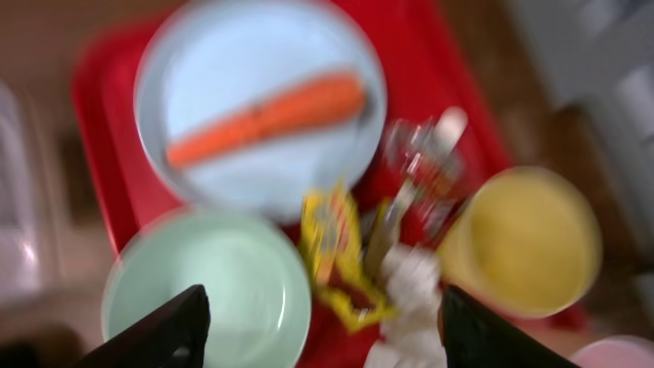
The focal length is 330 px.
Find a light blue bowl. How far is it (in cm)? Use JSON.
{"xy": [219, 249], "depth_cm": 23.3}
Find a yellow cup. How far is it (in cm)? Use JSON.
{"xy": [518, 251], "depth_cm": 22.2}
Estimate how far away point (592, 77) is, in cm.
26.0
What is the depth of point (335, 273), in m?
0.198
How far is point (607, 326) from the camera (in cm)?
25.9
